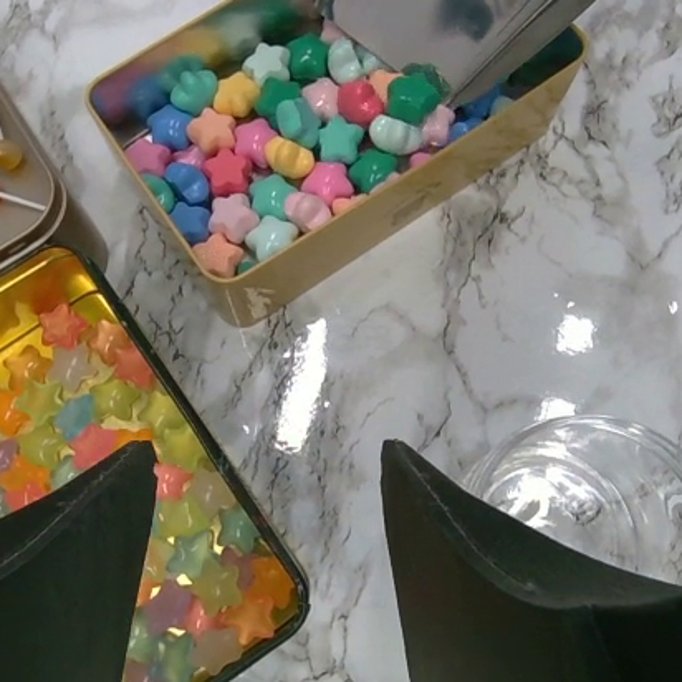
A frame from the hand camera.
Could you estimate how far the shiny metal scoop at column 474, row 24 is from the camera? I need it in m.
Looks like 0.278 meters.
What's the distance from the claw tips to the gold tin at column 272, row 10? I need it in m.
0.241 meters from the fingertips.
quick check: the shiny metal scoop at column 474, row 24 left or right of the tool tip
Right for the shiny metal scoop at column 474, row 24.
